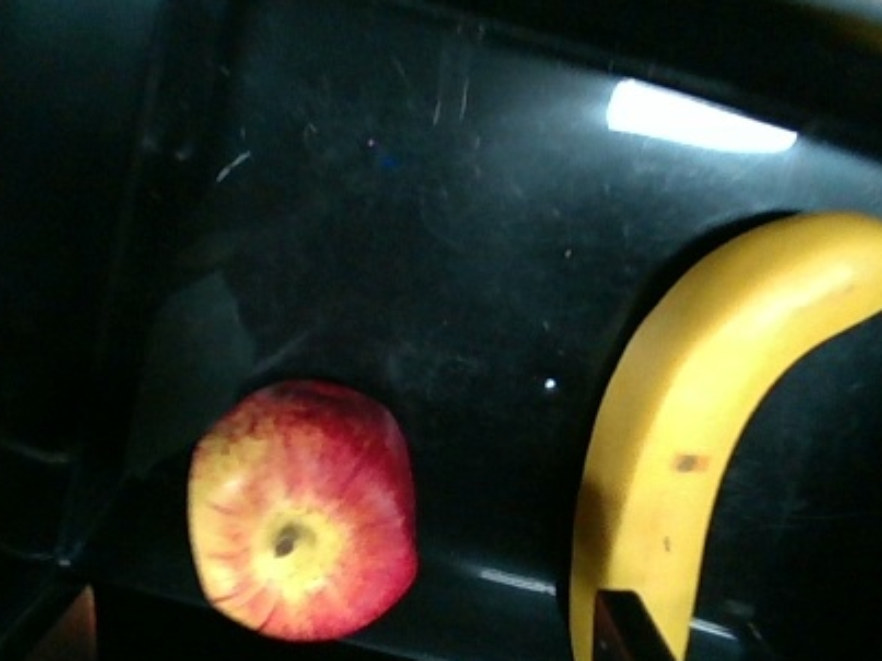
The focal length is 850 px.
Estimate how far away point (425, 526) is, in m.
0.299
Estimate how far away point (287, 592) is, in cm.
23.0
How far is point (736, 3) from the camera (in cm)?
18.8
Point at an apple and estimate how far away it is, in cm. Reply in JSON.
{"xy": [300, 513], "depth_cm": 22.7}
